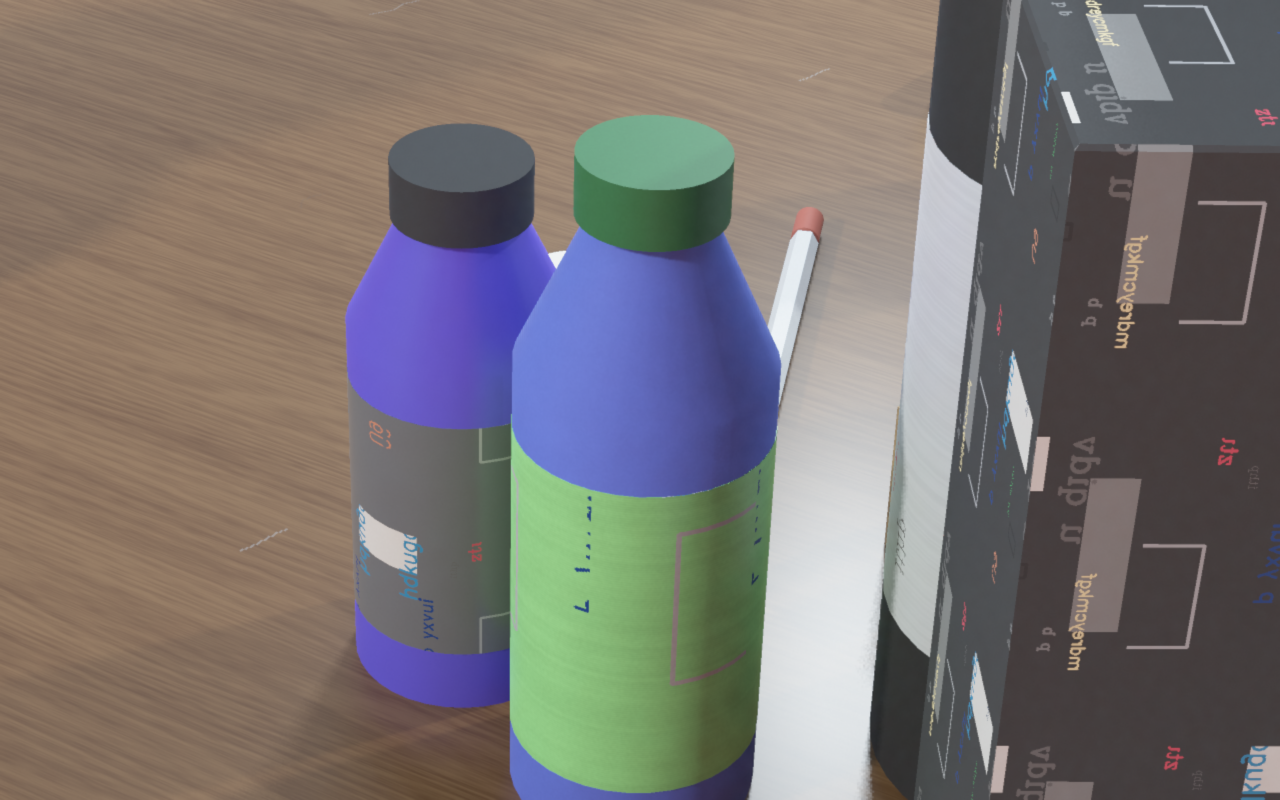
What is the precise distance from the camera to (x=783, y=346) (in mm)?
725

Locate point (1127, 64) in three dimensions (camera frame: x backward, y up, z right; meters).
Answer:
(-0.425, 0.052, 0.076)

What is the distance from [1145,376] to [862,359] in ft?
1.024

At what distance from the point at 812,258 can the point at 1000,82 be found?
0.307 metres

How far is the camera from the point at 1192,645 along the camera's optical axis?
453 millimetres

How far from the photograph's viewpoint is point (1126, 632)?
17.76 inches

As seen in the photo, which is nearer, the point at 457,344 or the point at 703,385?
the point at 703,385

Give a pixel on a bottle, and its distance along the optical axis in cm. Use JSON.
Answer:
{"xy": [641, 484], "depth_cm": 52.1}

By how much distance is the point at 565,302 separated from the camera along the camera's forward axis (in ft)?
1.704

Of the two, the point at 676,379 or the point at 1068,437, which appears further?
the point at 676,379

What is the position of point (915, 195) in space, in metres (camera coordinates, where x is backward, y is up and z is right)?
(-0.813, 0.061, 0.082)

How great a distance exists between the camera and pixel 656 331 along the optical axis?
51.2 cm

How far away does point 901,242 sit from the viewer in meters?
0.789

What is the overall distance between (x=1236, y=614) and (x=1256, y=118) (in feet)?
0.285

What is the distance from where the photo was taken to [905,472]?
556 millimetres

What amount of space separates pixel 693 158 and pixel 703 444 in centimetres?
5.4

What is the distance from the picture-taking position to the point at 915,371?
1.780 feet
